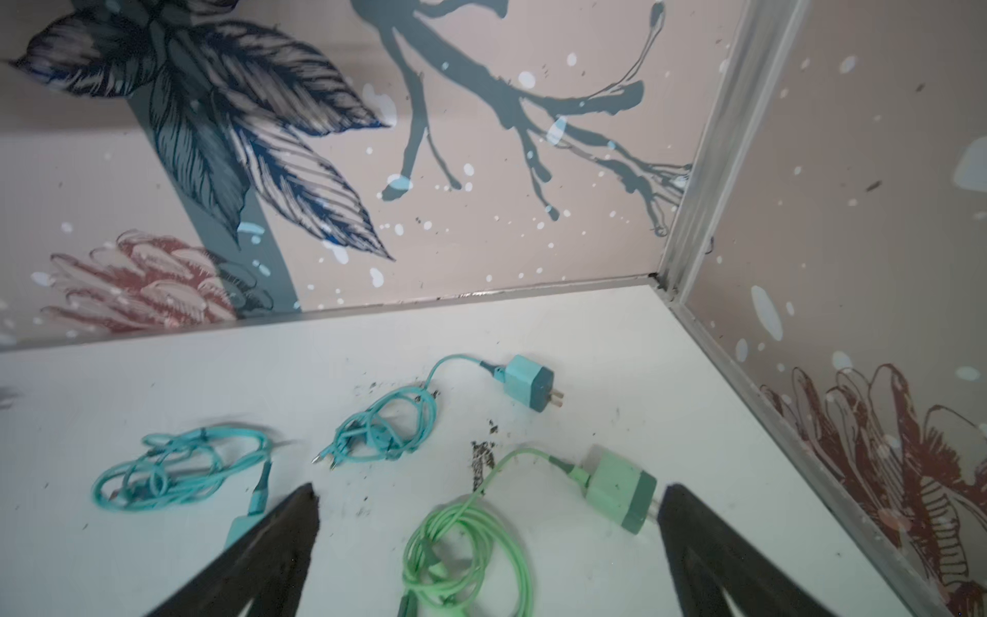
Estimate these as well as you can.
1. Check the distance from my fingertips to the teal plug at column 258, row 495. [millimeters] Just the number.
269
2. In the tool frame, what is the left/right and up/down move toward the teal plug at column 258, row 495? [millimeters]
left: 184, down: 158
